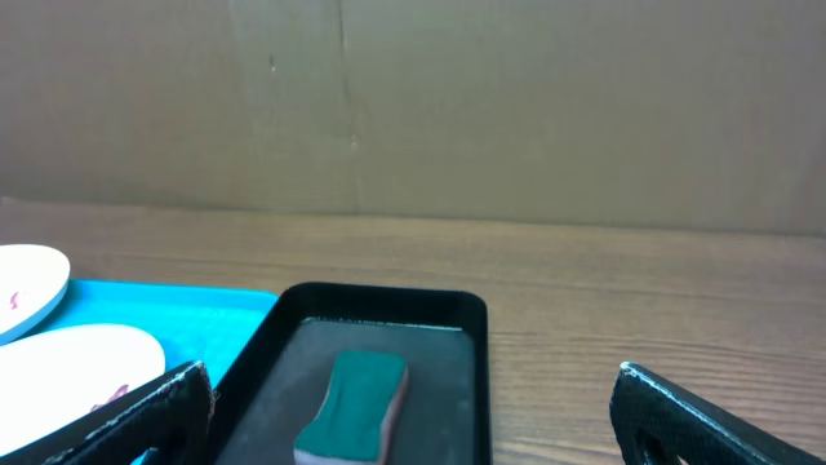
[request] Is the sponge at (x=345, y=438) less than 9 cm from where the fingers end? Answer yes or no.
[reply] no
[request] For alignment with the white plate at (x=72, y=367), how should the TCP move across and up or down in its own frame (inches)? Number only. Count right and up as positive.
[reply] -11.2, -7.0
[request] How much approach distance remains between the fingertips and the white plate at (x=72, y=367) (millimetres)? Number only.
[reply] 195
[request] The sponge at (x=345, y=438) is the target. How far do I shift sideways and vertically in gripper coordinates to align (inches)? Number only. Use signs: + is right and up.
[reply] -1.6, -6.0
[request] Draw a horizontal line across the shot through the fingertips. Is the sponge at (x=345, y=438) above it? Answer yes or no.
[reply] no
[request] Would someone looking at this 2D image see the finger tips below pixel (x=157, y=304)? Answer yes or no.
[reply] yes
